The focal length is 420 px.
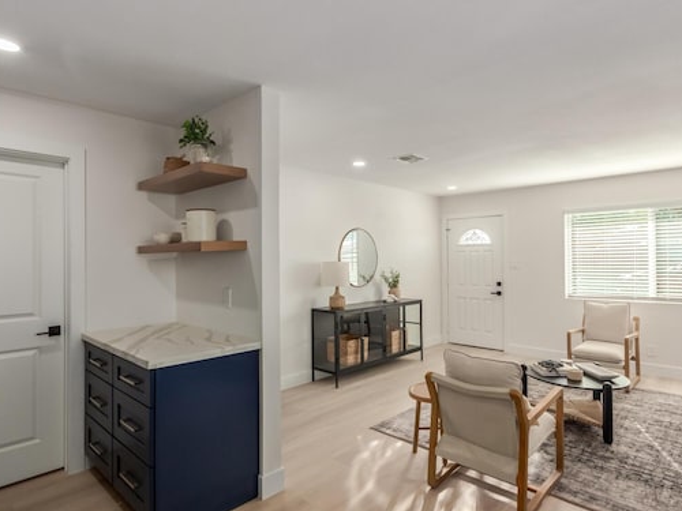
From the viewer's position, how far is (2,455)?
2438 mm

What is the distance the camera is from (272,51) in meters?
2.06

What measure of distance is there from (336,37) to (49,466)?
3.03 metres

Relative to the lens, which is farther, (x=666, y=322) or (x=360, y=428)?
(x=666, y=322)

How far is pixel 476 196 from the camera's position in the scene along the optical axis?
6332 mm

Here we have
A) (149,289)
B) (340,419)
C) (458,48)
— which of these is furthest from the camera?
(340,419)

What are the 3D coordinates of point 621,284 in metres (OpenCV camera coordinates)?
(3.36, 0.34, 5.16)

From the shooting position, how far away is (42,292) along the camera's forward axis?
260 centimetres

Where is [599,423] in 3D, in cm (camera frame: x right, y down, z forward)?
(193, 126, 321)

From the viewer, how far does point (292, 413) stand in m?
3.69

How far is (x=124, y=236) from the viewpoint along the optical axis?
2896 millimetres

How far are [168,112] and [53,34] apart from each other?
0.99m

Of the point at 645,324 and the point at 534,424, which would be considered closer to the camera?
the point at 534,424

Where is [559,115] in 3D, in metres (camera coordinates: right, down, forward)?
(1.53, -0.98, 3.01)

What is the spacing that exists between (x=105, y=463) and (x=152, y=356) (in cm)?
93

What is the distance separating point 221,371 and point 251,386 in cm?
22

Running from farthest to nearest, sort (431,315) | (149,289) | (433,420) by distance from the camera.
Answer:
(431,315) > (149,289) > (433,420)

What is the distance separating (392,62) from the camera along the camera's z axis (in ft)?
7.18

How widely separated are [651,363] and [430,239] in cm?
311

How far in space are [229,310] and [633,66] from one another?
2639mm

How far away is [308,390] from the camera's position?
171 inches

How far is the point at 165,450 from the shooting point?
2.01 meters

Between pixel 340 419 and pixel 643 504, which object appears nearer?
pixel 643 504
